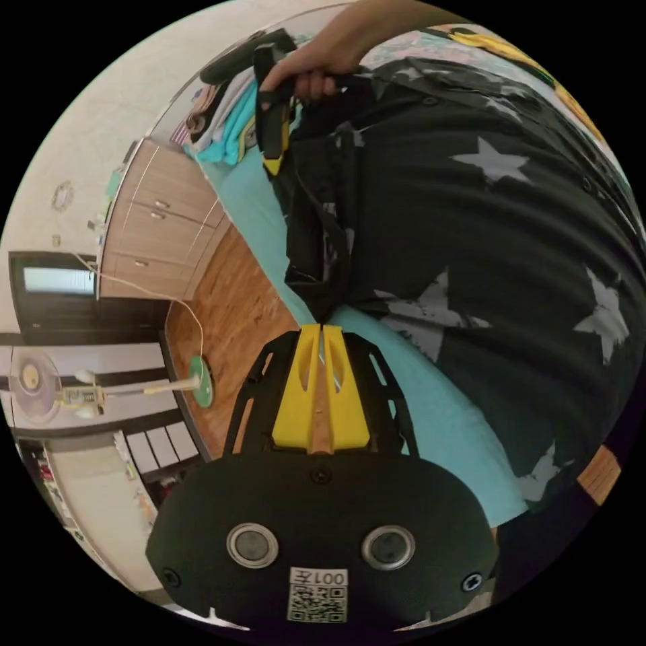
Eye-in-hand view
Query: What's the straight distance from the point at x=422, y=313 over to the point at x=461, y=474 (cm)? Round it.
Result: The distance is about 16 centimeters.
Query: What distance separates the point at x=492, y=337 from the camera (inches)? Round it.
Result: Roughly 4 inches.
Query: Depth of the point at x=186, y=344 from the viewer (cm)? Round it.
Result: The camera is 165 centimeters from the point at x=186, y=344.
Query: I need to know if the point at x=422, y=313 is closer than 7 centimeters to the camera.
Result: No
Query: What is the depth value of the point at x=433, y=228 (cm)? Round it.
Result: Roughly 14 centimeters from the viewpoint.
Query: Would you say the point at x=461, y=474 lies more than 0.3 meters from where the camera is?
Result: No
